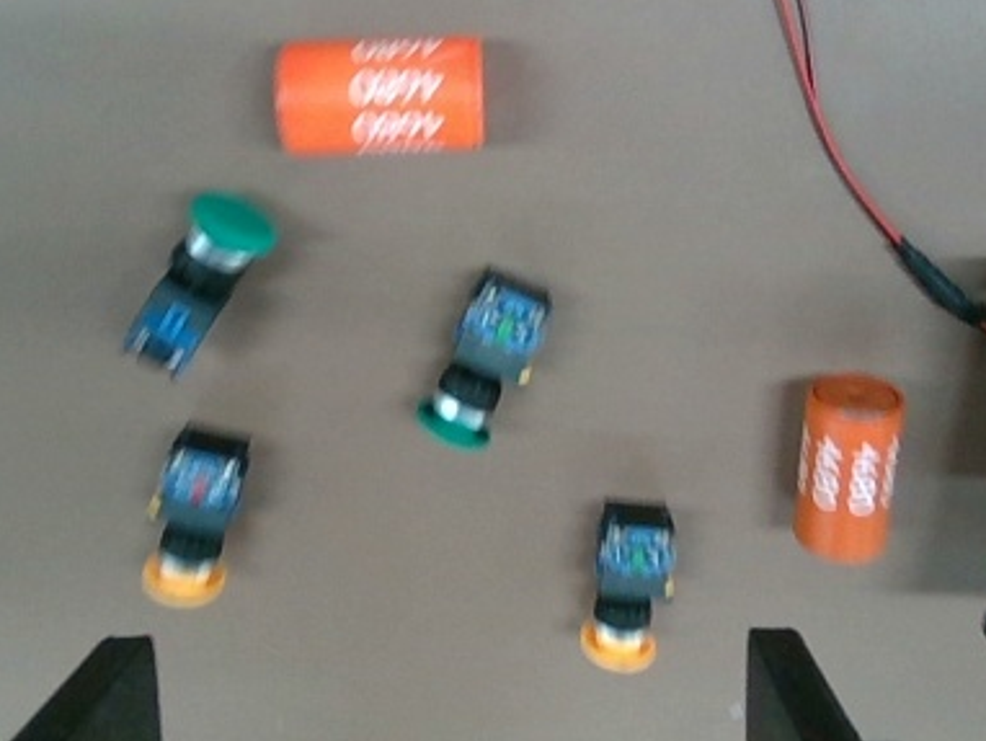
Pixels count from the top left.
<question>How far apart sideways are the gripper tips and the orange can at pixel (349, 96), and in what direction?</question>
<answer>Should be 2.3 inches left.</answer>
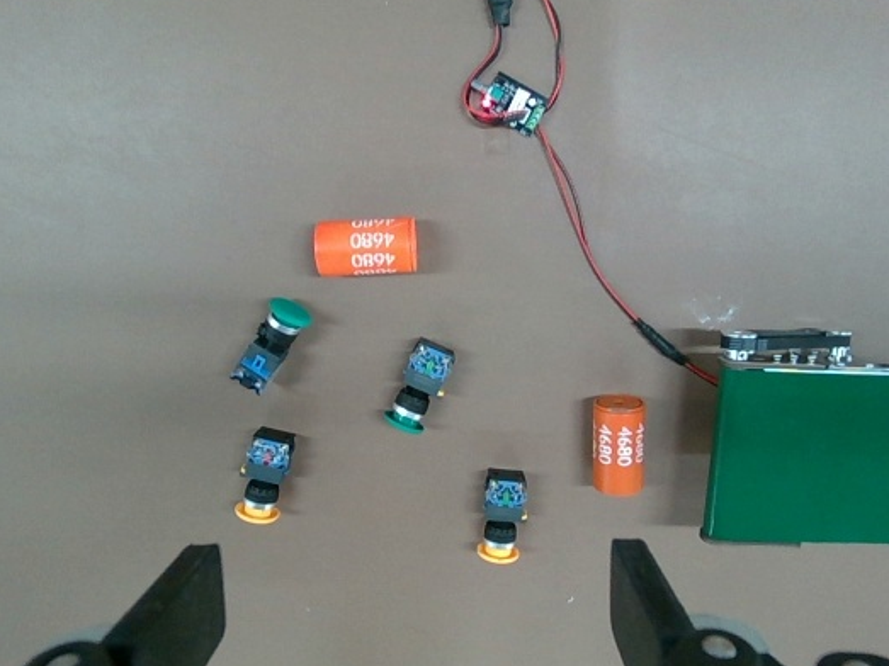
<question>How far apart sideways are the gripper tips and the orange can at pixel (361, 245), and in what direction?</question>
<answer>Should be 2.8 inches left.</answer>
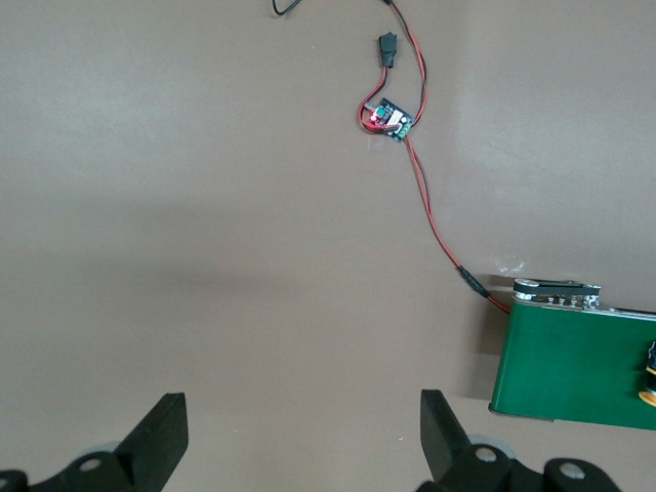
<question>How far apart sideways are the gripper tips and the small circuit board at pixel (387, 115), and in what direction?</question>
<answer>Should be 3.2 inches right.</answer>
